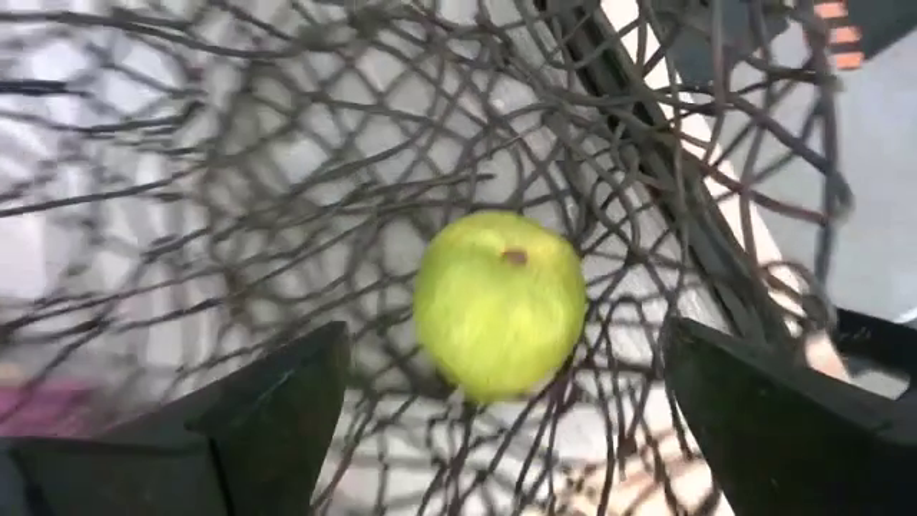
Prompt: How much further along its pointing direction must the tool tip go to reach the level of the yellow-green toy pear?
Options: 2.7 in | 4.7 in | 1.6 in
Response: 2.7 in

